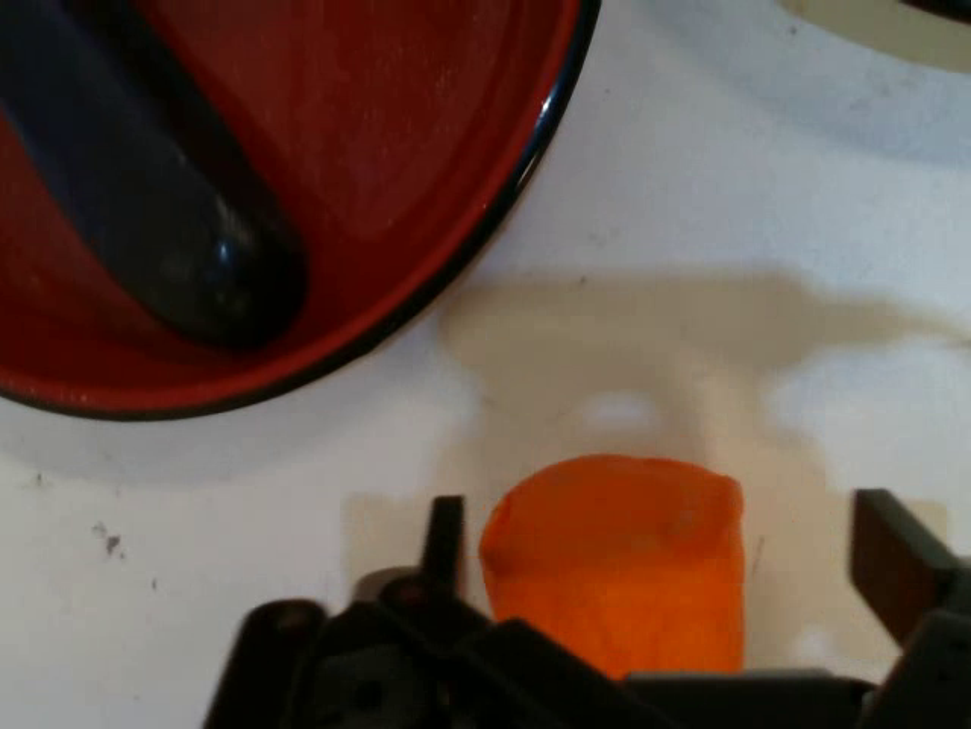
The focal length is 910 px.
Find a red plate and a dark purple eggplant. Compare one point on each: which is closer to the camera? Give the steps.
Red plate: pixel (380, 151), depth: about 24.2 cm
Dark purple eggplant: pixel (146, 198), depth: about 21.8 cm
Comparison: 21.8 < 24.2
Answer: dark purple eggplant
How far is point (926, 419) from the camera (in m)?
0.22
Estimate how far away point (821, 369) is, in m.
0.22
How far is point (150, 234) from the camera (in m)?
0.22
